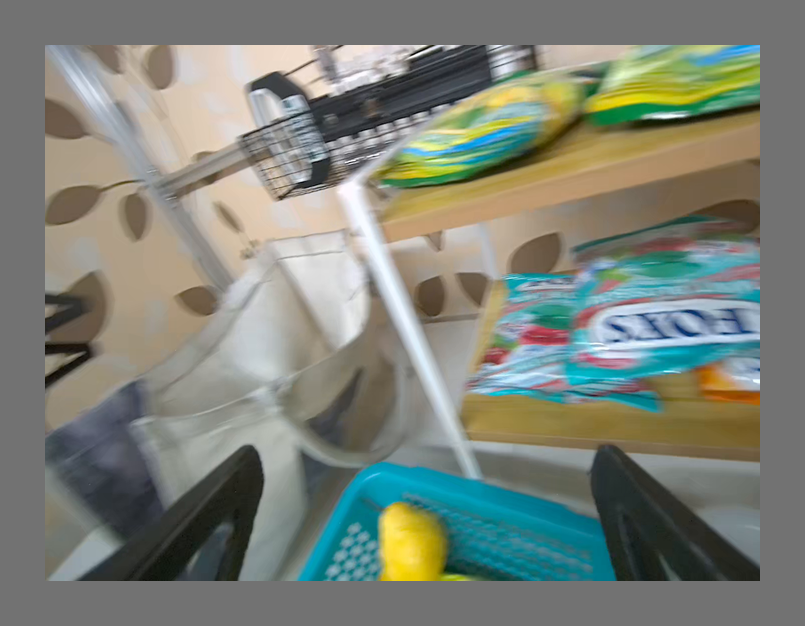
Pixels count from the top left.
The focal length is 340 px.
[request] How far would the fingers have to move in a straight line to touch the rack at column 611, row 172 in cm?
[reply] 12.5 centimetres
